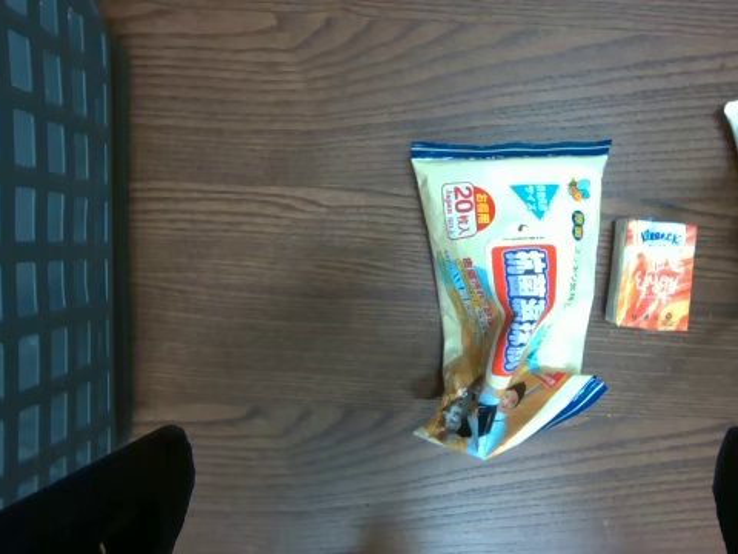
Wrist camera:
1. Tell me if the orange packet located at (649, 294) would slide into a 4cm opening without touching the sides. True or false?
false
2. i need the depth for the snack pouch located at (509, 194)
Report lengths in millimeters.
328mm or so.
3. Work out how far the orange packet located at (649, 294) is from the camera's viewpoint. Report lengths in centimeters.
Close to 34.0cm.
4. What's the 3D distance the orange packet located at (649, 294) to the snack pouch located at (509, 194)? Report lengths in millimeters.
Somewhere around 118mm.
